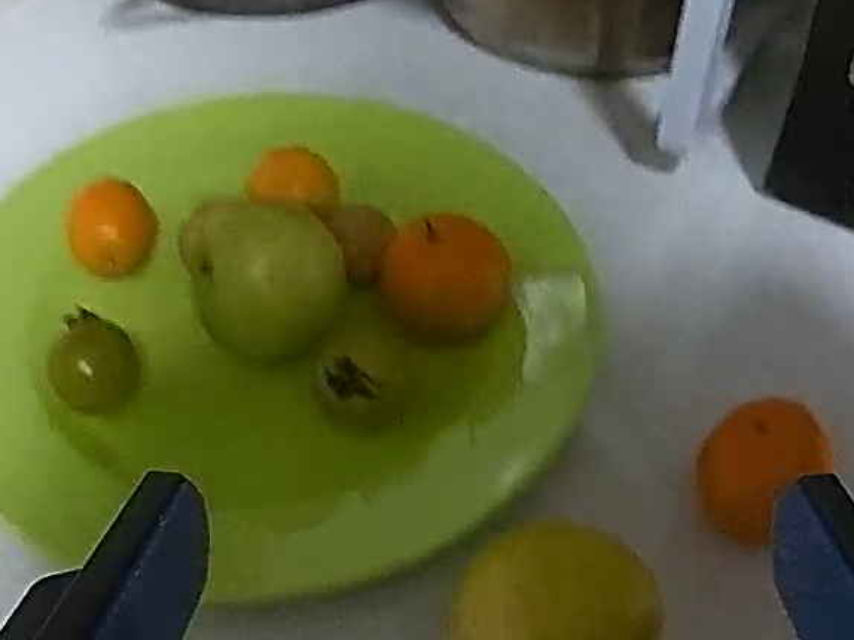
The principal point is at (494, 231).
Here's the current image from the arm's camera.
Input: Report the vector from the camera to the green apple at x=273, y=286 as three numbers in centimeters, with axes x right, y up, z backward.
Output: (-6.3, -1.2, -25.9)
